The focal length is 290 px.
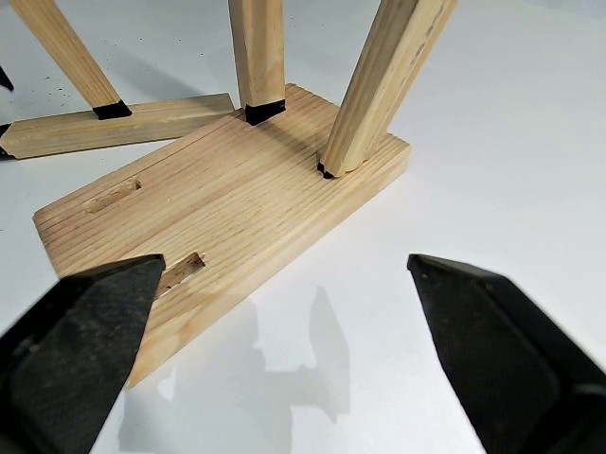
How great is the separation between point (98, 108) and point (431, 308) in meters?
0.293

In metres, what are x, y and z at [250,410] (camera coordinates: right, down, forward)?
(-0.024, 0.082, 0.141)

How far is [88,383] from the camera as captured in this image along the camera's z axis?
2.48 inches

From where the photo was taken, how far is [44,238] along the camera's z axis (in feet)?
0.570

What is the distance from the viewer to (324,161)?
7.47 inches

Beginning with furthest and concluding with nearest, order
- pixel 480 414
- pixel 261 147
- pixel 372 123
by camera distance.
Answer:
pixel 261 147 > pixel 372 123 > pixel 480 414

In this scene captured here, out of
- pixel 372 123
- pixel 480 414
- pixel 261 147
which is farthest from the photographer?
pixel 261 147

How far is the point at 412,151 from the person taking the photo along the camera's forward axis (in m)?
0.238

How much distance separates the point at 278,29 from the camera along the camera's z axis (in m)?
0.196

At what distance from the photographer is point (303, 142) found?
213 mm

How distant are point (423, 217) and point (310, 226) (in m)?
0.084

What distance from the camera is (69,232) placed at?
0.176 m

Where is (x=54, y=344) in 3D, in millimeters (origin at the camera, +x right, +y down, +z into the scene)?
(-47, 20, 55)

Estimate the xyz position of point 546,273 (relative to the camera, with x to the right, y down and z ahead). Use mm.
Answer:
(149, 18, 172)

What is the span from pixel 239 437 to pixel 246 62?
8.93 inches

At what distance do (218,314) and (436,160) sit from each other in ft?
0.659

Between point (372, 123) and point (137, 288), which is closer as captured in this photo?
point (137, 288)

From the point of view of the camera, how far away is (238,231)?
0.171 metres

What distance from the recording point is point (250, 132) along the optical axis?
222 millimetres

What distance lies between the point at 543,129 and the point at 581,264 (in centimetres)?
13.4

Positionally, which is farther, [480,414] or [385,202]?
[385,202]

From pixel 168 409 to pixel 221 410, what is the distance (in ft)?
0.088
